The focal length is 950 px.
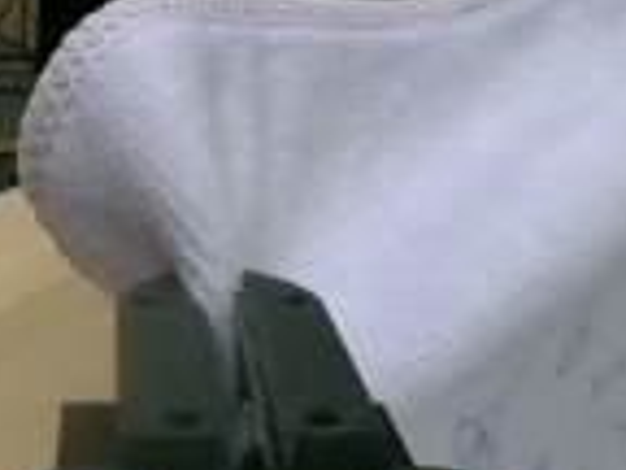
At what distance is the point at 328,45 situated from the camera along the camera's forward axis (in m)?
0.168

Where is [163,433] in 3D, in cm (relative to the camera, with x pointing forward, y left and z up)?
(7.7, 1.3, -1.6)

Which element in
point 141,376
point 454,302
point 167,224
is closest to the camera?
point 141,376

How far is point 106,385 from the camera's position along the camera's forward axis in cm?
43.5

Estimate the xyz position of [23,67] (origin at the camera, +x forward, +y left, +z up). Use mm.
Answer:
(2084, 654, 383)

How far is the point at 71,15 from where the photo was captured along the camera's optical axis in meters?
1.448

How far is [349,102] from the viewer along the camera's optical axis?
0.556 ft

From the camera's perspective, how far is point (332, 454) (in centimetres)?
7.8

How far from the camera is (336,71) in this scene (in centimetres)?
16.9

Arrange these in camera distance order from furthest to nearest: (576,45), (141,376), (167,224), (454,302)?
(576,45)
(454,302)
(167,224)
(141,376)

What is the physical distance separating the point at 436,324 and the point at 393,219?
0.021 meters

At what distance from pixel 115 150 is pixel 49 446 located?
302 millimetres

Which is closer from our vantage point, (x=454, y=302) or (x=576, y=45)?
(x=454, y=302)

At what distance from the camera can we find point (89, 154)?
0.125 metres

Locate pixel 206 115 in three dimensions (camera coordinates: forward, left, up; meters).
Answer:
(0.136, 0.016, 0.017)

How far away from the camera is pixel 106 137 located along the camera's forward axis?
123 millimetres

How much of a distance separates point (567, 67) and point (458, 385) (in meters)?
0.083

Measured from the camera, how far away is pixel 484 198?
7.05 inches

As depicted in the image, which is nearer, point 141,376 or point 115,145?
point 141,376

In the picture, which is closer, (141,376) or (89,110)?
(141,376)

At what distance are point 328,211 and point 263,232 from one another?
20mm

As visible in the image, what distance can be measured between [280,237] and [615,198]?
8.0 centimetres

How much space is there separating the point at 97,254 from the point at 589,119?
112 mm
